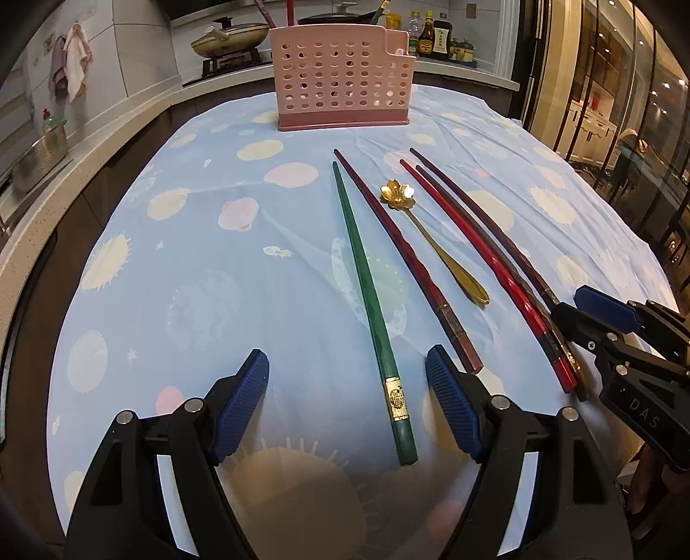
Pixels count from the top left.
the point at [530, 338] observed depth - 12.3 centimetres
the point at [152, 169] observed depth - 26.3 centimetres
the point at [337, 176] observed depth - 21.8 centimetres
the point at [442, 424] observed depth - 9.9 centimetres
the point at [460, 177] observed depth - 22.7 centimetres
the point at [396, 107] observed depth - 30.4 centimetres
